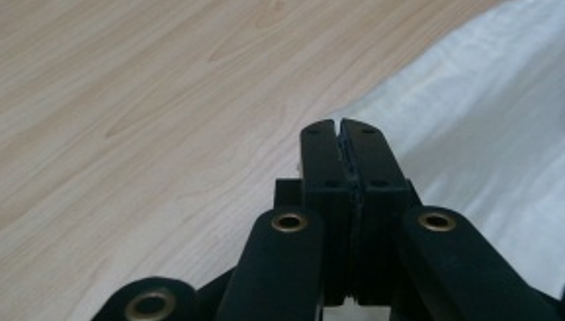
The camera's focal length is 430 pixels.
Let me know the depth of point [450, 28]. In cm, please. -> Somewhere near 25.9 cm.
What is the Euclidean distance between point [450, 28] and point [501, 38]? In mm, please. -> Somewhere around 106 mm.
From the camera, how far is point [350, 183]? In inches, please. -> I'd say 3.6 in.
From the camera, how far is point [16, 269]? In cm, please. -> Around 21.5 cm.
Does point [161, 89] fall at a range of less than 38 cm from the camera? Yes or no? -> yes
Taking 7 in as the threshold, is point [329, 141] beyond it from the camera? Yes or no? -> no
